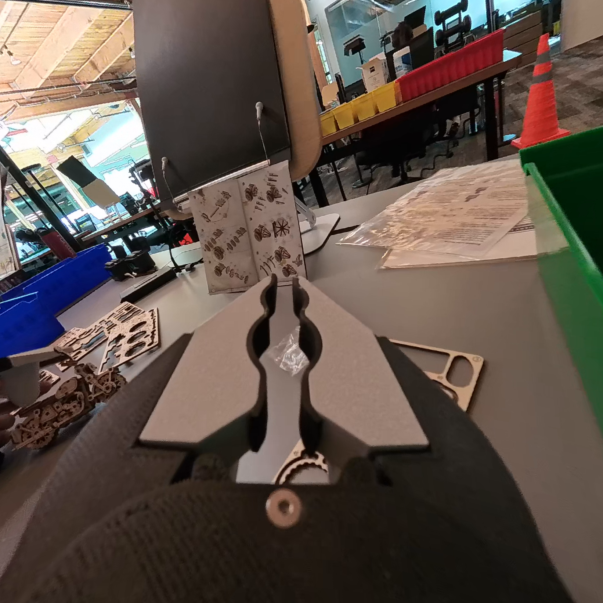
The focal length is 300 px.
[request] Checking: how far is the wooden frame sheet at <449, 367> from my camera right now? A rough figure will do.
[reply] approx. 22 cm
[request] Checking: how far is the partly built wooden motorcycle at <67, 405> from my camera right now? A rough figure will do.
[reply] approx. 32 cm
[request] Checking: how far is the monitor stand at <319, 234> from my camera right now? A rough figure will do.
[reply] approx. 54 cm
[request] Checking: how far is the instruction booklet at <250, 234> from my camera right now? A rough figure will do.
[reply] approx. 44 cm
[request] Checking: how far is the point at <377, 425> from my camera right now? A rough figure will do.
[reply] approx. 7 cm
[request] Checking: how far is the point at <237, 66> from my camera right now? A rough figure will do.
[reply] approx. 41 cm
